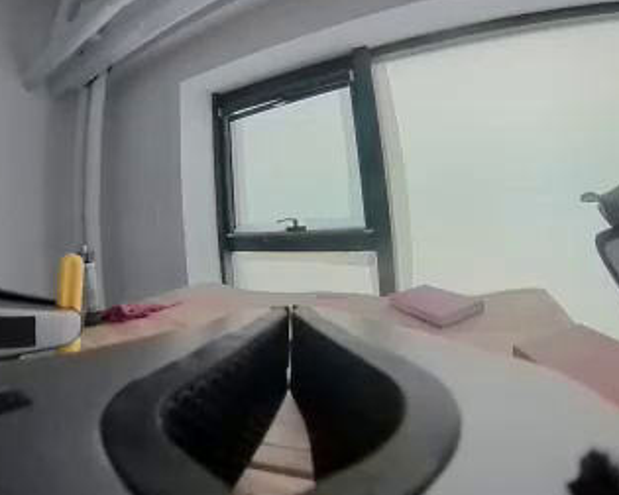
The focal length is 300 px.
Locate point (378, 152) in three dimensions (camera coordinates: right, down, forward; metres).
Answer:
(0.310, -0.409, 1.245)

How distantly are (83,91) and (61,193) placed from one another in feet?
2.37

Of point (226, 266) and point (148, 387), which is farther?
point (226, 266)

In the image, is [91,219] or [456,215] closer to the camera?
[456,215]

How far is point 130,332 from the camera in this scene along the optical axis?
820 mm

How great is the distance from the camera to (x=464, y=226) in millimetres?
1246

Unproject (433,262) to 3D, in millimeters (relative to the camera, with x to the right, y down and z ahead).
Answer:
(559, 82, 1333)

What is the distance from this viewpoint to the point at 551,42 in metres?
0.91

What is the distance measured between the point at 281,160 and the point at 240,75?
0.52 metres

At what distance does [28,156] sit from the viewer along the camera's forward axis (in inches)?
55.52

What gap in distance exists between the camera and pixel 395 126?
128.1cm

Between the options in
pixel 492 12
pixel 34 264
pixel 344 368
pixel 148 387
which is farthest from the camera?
pixel 34 264

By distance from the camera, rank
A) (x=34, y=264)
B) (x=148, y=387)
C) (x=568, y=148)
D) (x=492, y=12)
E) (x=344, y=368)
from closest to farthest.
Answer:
1. (x=148, y=387)
2. (x=344, y=368)
3. (x=492, y=12)
4. (x=568, y=148)
5. (x=34, y=264)

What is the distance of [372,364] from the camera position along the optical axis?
7.9cm

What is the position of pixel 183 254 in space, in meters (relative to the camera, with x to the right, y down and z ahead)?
(-0.637, 0.055, 1.467)

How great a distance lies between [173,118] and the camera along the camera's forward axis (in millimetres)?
1387

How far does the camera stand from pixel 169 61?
1.36 metres

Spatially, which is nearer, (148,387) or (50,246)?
(148,387)

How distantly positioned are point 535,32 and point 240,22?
142.1 cm

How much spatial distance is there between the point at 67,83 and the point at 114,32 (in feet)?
2.22

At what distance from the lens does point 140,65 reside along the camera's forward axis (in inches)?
57.59

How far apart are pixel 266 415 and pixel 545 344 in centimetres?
61.5

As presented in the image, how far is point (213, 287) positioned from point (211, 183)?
620 mm
